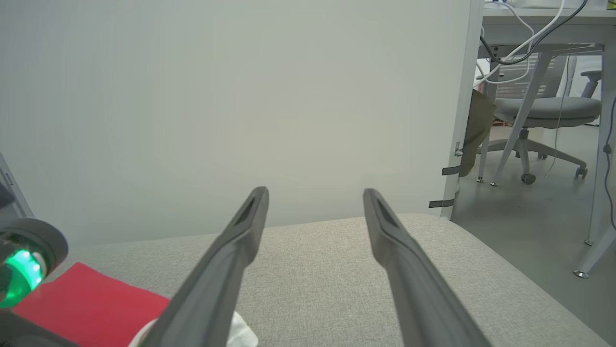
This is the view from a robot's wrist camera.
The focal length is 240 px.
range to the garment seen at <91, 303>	10.3 inches.
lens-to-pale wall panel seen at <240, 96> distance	20.8 inches.
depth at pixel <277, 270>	12.8 inches.
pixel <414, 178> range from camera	23.5 inches.
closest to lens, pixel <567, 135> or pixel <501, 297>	Pixel <501, 297>.
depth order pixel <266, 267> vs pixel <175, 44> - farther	Pixel <175, 44>.
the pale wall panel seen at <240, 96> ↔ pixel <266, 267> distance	14.7 inches.
